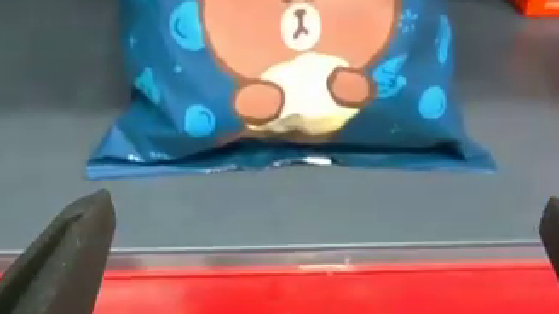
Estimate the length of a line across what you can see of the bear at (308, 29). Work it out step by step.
Real size ≈ 8.5 cm
Edges: (203, 29), (394, 29)
Size in the image = 394 - 203 = 191 px
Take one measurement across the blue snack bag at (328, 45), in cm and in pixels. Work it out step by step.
Real size ≈ 15.7 cm
Edges: (125, 50), (451, 43)
Size in the image = √((451 - 125)² + (50 - 43)²) = 326 px
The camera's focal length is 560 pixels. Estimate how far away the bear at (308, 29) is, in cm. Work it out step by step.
Depth = focal length × real size / size in the image = 560 × 8.5 / 191 = 24.9 cm
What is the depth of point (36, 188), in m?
0.274
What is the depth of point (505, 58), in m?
0.390
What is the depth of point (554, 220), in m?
0.117
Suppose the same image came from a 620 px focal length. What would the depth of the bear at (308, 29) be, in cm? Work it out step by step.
Depth = focal length × real size / size in the image = 620 × 8.5 / 191 = 27.6 cm
